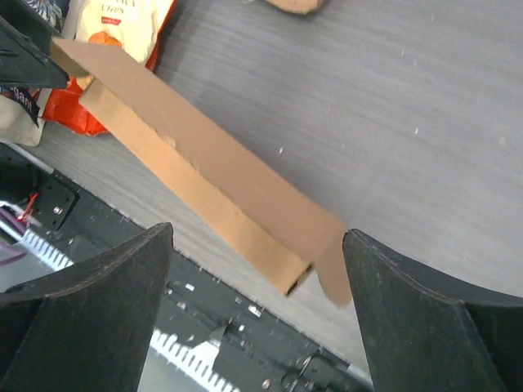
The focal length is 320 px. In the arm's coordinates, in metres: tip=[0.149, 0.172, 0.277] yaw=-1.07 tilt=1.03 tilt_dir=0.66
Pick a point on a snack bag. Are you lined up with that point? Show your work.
Snack bag: at (129, 24)
Where the gripper would land if lowered straight down: (312, 238)
Error right in the picture ≈ -0.251 m
Error up in the picture ≈ 0.303 m
Picture right, in the arm's axes = (cos(yaw), sin(yaw)) = (cos(-1.07), sin(-1.07)) = (0.480, -0.877)
Picture up, in the arm's axes = (-sin(yaw), cos(yaw)) = (0.877, 0.480)
Move = error right * picture right + error up * picture up = -0.251 * (0.480, -0.877) + 0.303 * (0.877, 0.480) = (0.145, 0.366) m
Goal = tip + move = (0.149, 0.172) + (0.145, 0.366) = (0.294, 0.538) m
Distance to move = sqrt(0.145^2 + 0.366^2) = 0.394 m
Lined up (within 0.02 m)? 0.394 >= 0.02, so no
